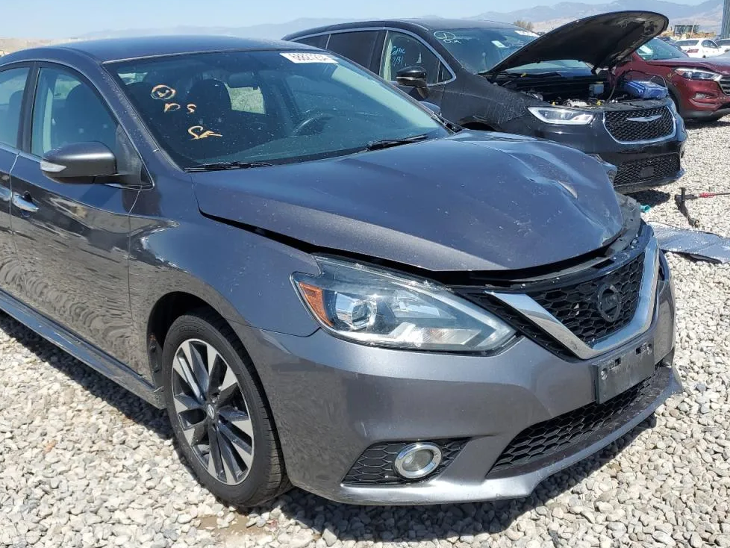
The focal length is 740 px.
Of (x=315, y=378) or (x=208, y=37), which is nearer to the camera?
(x=315, y=378)

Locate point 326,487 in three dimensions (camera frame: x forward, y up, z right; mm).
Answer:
(2427, -695, -125)

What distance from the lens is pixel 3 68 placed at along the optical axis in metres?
4.34

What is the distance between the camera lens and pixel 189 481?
3098 millimetres

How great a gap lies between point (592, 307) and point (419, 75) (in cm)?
452

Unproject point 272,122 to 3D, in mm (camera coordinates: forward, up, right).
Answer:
(3333, 681, -418)

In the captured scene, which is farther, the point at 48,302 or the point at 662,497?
the point at 48,302

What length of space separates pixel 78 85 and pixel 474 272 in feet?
7.17

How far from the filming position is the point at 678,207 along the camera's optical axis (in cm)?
722

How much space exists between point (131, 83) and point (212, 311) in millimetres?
1244

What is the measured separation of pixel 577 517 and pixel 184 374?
157 centimetres

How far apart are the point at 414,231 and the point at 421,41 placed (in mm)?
5305

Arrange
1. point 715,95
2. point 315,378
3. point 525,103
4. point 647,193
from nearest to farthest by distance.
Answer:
point 315,378 < point 525,103 < point 647,193 < point 715,95

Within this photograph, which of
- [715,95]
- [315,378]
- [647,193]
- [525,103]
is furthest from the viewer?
[715,95]

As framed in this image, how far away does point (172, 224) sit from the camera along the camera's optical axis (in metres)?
2.75

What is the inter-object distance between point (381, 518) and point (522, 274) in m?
1.11

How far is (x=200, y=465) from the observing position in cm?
294

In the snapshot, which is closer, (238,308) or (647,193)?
(238,308)

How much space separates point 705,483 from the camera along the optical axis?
9.48ft

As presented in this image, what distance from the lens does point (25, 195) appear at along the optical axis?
144 inches

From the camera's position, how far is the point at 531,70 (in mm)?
7319

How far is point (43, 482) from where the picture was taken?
3.18 meters

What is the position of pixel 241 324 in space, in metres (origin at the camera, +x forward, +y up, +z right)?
(2.45, -0.17, -0.41)
